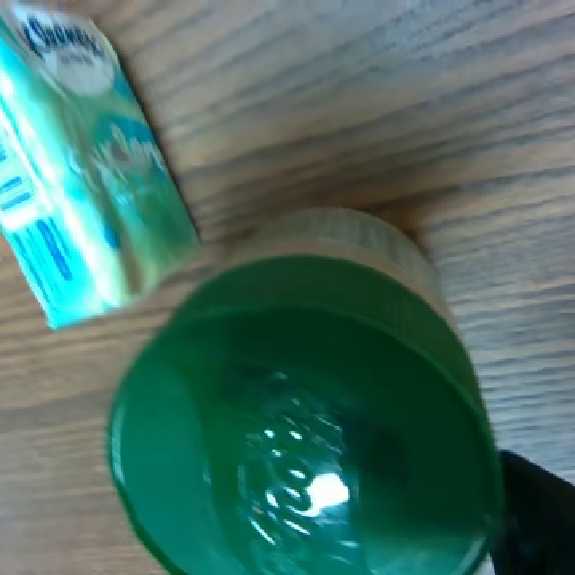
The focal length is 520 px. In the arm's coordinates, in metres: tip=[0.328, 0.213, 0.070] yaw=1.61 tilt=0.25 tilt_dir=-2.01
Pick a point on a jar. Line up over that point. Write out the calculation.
Jar: pixel (302, 432)
Where the gripper would land: (230, 474)
Offset right in the picture ~ 0.014 m
Offset up in the picture ~ 0.017 m
Picture right, in the arm's axes = (cos(yaw), sin(yaw)) = (cos(1.61), sin(1.61)) = (-0.039, 0.999)
Picture up, in the arm's axes = (-sin(yaw), cos(yaw)) = (-0.999, -0.039)
Move = offset right * picture right + offset up * picture up = 0.014 * (-0.039, 0.999) + 0.017 * (-0.999, -0.039) = (-0.018, 0.013) m
New position = tip + move = (0.328, 0.213) + (-0.018, 0.013) = (0.310, 0.226) m
Distance to move = sqrt((-0.018)**2 + 0.013**2) = 0.022 m
Lined up before the move (within 0.02 m)? 0.022 >= 0.02, so no
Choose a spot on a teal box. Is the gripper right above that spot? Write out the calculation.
Teal box: pixel (53, 160)
Where the gripper would land: (230, 474)
Offset right in the picture ~ -0.047 m
Offset up in the picture ~ 0.053 m
Picture right, in the arm's axes = (cos(yaw), sin(yaw)) = (cos(1.61), sin(1.61)) = (-0.039, 0.999)
Picture up, in the arm's axes = (-sin(yaw), cos(yaw)) = (-0.999, -0.039)
Move = offset right * picture right + offset up * picture up = -0.047 * (-0.039, 0.999) + 0.053 * (-0.999, -0.039) = (-0.051, -0.049) m
New position = tip + move = (0.328, 0.213) + (-0.051, -0.049) = (0.277, 0.164) m
Distance to move = sqrt((-0.051)**2 + (-0.049)**2) = 0.071 m
Lined up (within 0.02 m)? 0.071 >= 0.02, so no
